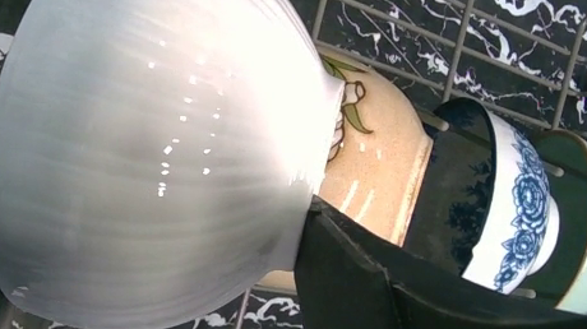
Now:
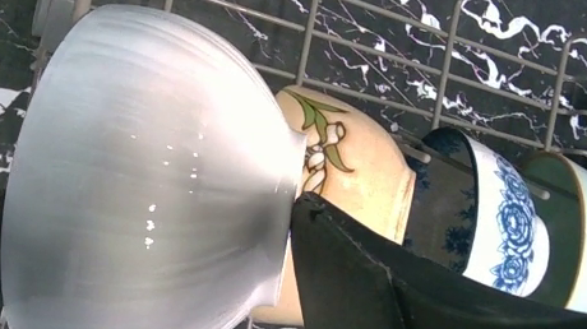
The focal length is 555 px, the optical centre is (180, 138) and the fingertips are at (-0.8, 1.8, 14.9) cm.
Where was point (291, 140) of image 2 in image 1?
[325, 86]
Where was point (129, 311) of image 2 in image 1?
[130, 268]
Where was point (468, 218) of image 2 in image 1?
[475, 194]
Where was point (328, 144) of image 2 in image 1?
[347, 104]
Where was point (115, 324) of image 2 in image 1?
[114, 280]
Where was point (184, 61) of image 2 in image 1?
out of view
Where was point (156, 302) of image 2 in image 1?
[159, 261]
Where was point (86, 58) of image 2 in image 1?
out of view
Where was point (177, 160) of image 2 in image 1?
[200, 98]
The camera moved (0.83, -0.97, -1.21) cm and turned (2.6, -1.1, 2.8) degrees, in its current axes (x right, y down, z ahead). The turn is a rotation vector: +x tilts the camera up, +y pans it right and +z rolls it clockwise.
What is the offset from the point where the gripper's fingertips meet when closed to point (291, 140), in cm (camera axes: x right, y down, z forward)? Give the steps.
In image 1: (325, 86)
Lens distortion: small
With the camera's turn undone = (325, 86) rotated by (-2.6, 1.1, -2.8) degrees = (334, 104)
Disparity in x = 334 − 291 = 43 px
Pixels from centre = 334 − 180 = 154 px
Depth = (focal length × move right − pixels from centre × move ahead) ÷ disparity = (555 × 0.83 − 154 × (-1.21)) ÷ 43 = (460.65 − (-186.34)) ÷ 43 = 646.99 ÷ 43 = 15.0 cm
Right of the camera = (x − centre x) × depth ÷ focal length = (291 − 180) × 15.0 ÷ 555 = 3.0 cm
Down from the camera = (y − centre y) × depth ÷ focal length = (140 − 138) × 15.0 ÷ 555 = 0.1 cm
From the fingertips = (right, down, depth) − fingertips = (3.0, 0.1, 15.0) − (-0.8, 1.8, 14.9) = (3.8, -1.7, 0.1) cm
Would closing now pinch that exact spot? maybe
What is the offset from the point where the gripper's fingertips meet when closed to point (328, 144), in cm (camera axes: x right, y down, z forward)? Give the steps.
In image 1: (347, 104)
Lens distortion: small
With the camera's turn undone = (347, 104) rotated by (-2.6, 1.1, -2.8) degrees = (357, 121)
Disparity in x = 357 − 328 = 29 px
Pixels from centre = 357 − 180 = 177 px
Depth = (focal length × move right − pixels from centre × move ahead) ÷ disparity = (555 × 0.83 − 177 × (-1.21)) ÷ 29 = (460.65 − (-214.17)) ÷ 29 = 674.82 ÷ 29 = 23.3 cm
Right of the camera = (x − centre x) × depth ÷ focal length = (328 − 180) × 23.3 ÷ 555 = 6.2 cm
Down from the camera = (y − centre y) × depth ÷ focal length = (144 − 138) × 23.3 ÷ 555 = 0.3 cm
From the fingertips = (right, down, depth) − fingertips = (6.2, 0.3, 23.3) − (-0.8, 1.8, 14.9) = (7.0, -1.5, 8.4) cm
Would closing now pinch that exact spot? no
